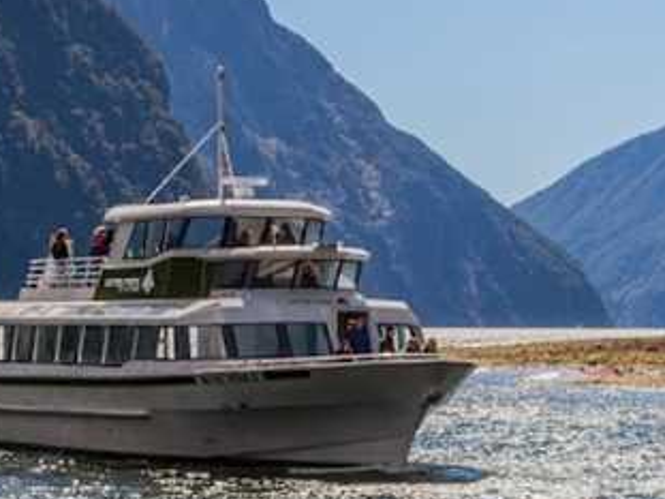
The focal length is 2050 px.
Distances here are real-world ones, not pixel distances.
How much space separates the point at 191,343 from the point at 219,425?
107 inches

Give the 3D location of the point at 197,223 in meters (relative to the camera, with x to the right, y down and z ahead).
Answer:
(-4.22, -0.80, 64.12)

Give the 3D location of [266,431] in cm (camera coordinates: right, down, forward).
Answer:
(-195, 534, 6043)

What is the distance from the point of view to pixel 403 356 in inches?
2407

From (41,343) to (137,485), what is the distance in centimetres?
1199

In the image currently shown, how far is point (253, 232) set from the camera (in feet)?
211

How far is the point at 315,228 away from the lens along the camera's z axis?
66913 mm

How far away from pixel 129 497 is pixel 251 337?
25.5 ft

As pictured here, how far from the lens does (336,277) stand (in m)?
64.2

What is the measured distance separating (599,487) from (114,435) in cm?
1534

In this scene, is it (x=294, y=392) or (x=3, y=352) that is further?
(x=3, y=352)

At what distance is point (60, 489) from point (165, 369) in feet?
18.8

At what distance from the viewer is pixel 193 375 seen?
60.5 m

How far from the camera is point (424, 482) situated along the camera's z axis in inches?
2361

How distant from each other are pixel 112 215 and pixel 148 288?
13.0 feet

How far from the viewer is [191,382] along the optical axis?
60.7 meters

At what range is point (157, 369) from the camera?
62.6 m

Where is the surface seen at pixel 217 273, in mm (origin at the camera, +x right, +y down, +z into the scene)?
(-3595, 739, 63827)

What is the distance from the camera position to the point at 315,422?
60201 millimetres

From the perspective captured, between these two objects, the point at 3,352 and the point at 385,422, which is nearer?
the point at 385,422
